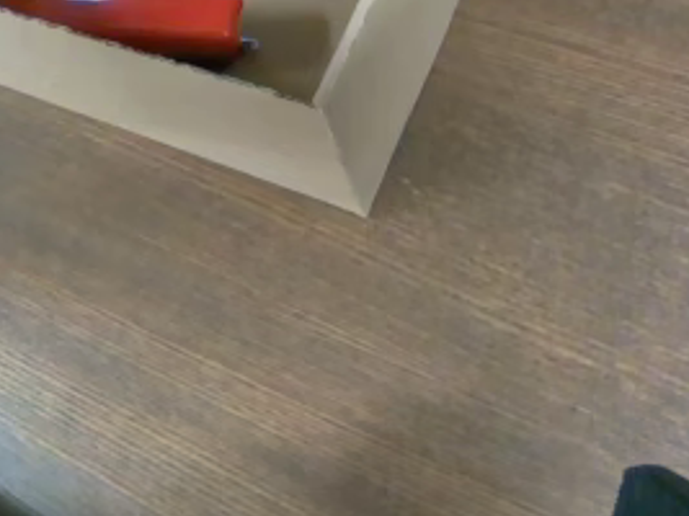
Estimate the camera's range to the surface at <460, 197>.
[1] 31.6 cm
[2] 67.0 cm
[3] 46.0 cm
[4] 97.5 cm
1
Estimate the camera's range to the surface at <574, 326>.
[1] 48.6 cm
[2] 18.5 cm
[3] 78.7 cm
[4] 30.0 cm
4
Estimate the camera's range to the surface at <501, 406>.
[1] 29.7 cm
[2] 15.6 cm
1
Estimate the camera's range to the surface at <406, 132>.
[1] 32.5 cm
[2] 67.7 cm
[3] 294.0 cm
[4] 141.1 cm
1
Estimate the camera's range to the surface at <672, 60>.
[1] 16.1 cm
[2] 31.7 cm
2
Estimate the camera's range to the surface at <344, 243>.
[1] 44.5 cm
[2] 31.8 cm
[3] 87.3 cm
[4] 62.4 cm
2
